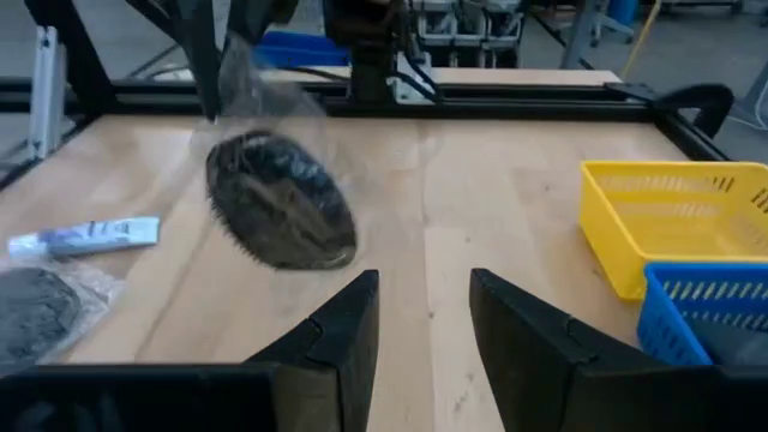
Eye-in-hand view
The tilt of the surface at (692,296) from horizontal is 82 deg.
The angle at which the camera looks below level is 41 deg.
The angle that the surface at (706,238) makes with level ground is 9 deg.
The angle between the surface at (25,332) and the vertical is 86 deg.
